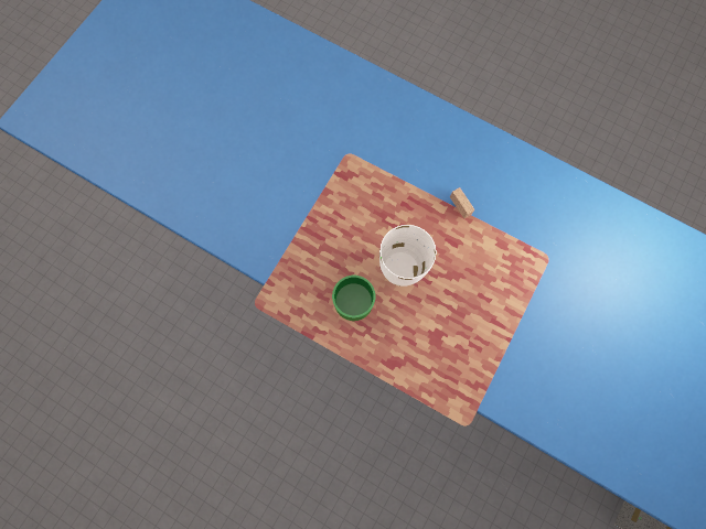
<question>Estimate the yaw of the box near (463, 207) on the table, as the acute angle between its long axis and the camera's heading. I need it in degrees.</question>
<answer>31</answer>
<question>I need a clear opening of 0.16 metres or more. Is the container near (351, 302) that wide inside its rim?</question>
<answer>Nope</answer>
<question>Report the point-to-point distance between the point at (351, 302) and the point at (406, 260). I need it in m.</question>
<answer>0.14</answer>
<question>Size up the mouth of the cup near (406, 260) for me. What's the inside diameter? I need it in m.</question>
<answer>0.10</answer>
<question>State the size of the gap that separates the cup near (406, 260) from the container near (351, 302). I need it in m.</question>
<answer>0.03</answer>
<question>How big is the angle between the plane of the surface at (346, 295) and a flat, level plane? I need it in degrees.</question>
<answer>0</answer>
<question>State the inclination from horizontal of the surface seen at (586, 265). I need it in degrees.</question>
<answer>0</answer>
